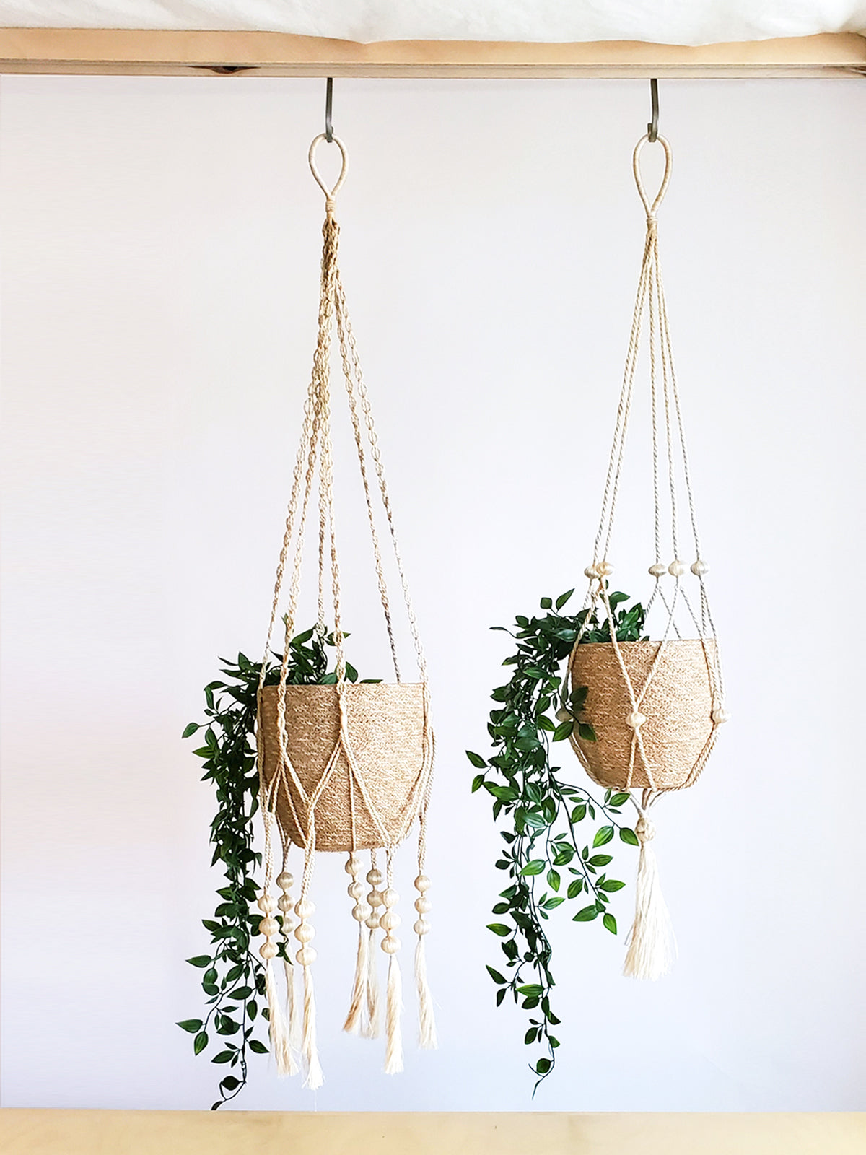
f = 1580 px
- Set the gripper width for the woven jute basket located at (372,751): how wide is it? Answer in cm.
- About 16.7 centimeters
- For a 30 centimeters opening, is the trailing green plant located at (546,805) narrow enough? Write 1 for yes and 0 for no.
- 1
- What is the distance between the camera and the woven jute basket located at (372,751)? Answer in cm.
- About 158.3 centimeters
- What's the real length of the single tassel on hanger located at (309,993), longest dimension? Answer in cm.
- About 19.4 centimeters
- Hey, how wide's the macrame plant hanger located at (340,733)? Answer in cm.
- About 17.8 centimeters
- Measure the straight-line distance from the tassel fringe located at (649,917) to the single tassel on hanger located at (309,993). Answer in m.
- About 0.370 meters
